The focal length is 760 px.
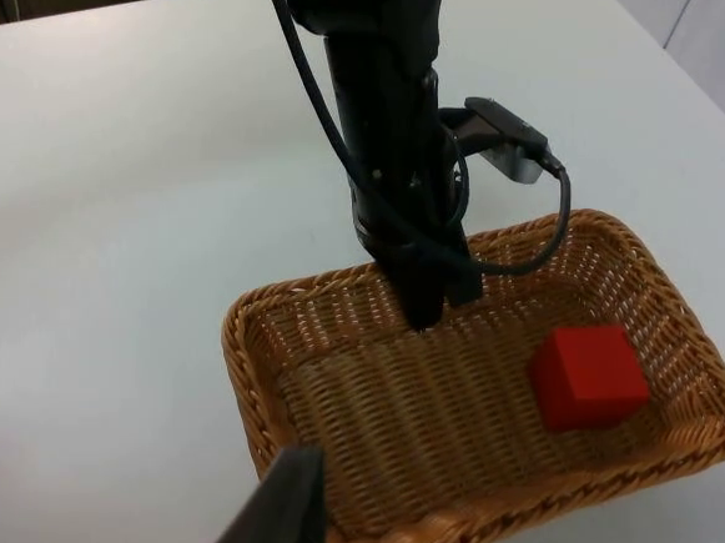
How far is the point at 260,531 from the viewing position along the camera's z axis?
0.282 feet

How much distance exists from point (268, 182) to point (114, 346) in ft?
0.60

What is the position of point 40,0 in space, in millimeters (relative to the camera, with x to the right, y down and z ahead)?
(-728, -613, 1748)

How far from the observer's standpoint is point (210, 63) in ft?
2.27

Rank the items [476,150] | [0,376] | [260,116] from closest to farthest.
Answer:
[476,150]
[0,376]
[260,116]

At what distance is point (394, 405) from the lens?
49.7 centimetres

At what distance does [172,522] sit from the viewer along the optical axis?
45.3cm

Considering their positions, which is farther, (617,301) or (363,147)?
(617,301)

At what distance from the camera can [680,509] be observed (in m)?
0.49

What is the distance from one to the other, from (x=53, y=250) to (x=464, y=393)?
1.028 feet

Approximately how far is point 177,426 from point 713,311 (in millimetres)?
406

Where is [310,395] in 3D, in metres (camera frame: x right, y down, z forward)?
(-0.034, 0.081, 0.495)

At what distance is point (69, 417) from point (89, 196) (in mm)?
185

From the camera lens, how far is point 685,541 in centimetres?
48.2

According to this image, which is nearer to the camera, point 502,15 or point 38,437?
point 38,437

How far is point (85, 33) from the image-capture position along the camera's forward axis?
2.286 ft

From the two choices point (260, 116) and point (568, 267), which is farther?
point (260, 116)

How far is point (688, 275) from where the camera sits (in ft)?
1.99

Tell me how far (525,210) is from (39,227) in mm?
379

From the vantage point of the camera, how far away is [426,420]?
1.617ft

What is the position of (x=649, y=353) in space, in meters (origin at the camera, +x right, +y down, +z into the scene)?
(0.196, 0.056, 0.523)

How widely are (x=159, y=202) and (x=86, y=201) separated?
0.05 m

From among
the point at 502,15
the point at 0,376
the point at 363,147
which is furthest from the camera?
the point at 502,15
